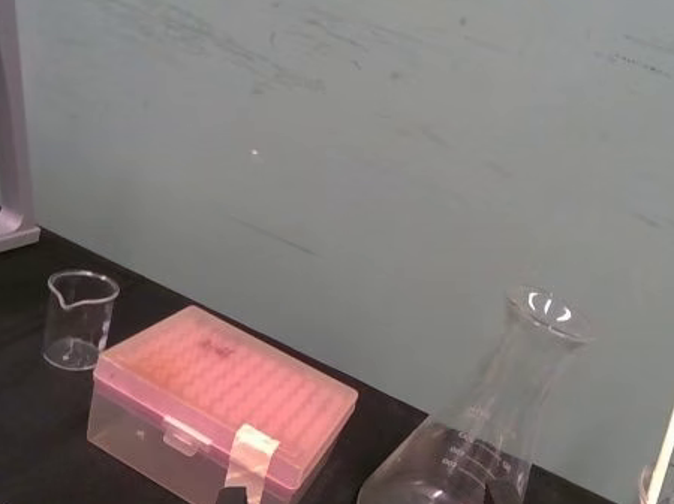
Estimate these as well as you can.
Pixel <304, 93> appears at a camera distance of 67.0 centimetres.
Pixel <634, 71> appears at a camera distance of 56.4 centimetres.
Pixel <243, 298> appears at a camera distance of 76.1 centimetres.
Pixel <415, 108> appears at a camera distance of 63.6 centimetres.
